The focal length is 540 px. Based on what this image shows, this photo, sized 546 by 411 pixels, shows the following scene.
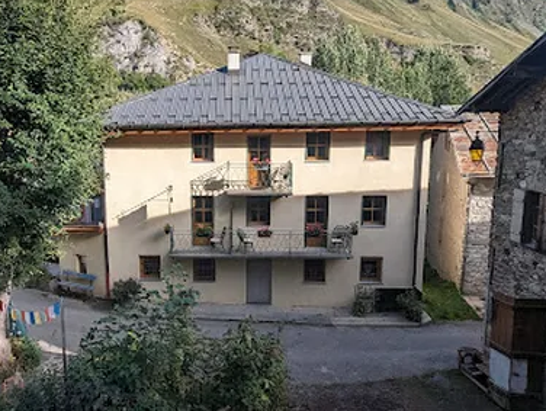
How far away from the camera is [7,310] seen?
41.1ft

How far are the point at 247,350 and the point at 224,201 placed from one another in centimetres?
1051

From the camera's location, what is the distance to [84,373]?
677 centimetres

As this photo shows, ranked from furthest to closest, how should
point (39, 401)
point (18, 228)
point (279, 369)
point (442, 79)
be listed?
point (442, 79), point (18, 228), point (279, 369), point (39, 401)

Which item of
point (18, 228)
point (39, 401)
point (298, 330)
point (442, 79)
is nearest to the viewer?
point (39, 401)

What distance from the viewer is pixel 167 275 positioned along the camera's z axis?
891 cm

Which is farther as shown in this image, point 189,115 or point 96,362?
point 189,115

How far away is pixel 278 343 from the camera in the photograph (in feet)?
28.2

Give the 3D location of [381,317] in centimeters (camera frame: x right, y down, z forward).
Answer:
(349, 374, 1872)

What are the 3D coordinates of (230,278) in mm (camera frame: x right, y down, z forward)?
(-1603, 2556, 18880)

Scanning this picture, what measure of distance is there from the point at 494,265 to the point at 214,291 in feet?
29.6

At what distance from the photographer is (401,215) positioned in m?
19.0

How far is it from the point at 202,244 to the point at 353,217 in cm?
522

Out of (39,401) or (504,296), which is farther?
(504,296)

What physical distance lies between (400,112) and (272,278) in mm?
7019

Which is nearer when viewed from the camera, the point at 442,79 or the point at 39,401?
the point at 39,401

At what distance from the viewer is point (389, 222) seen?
19.0m

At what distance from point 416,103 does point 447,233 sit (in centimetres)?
582

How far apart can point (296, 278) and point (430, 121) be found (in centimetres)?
679

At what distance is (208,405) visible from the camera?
302 inches

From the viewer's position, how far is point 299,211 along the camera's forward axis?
18527mm

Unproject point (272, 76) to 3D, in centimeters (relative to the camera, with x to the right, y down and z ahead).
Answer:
(-13, -477, 1986)

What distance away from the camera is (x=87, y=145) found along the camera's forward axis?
11.3 metres
